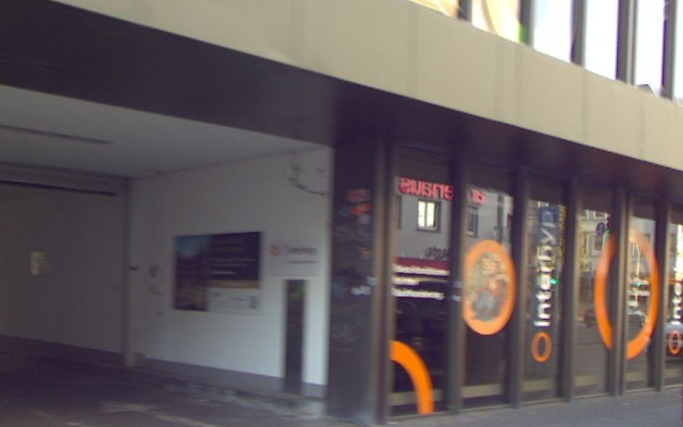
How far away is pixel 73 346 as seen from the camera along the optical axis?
1379 cm

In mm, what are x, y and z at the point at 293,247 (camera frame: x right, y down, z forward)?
(-585, 397, 9783)

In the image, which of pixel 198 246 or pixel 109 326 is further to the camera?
pixel 109 326

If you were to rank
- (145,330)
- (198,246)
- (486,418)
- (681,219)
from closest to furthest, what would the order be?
(486,418), (198,246), (145,330), (681,219)

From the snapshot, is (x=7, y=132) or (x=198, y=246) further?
(x=198, y=246)

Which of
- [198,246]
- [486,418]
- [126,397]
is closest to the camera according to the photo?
[486,418]

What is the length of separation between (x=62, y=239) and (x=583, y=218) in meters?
8.66

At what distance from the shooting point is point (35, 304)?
1492cm

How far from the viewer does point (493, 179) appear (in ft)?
37.3

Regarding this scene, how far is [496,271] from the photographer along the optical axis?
10374 mm

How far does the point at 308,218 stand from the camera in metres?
9.67

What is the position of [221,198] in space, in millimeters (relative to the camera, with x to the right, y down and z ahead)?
(-1580, -187, 10894)

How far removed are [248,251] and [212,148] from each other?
51.3 inches

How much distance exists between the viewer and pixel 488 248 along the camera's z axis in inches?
404

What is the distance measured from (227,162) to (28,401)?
3.81m

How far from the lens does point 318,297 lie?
9455 millimetres

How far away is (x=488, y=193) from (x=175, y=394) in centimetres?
535

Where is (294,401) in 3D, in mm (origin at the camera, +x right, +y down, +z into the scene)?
(-527, 2024, 9105)

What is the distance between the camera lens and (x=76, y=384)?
11114 mm

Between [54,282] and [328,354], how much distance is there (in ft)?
23.6

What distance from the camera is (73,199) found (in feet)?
46.0

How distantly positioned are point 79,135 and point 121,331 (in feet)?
13.6

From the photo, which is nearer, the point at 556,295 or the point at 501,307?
the point at 501,307
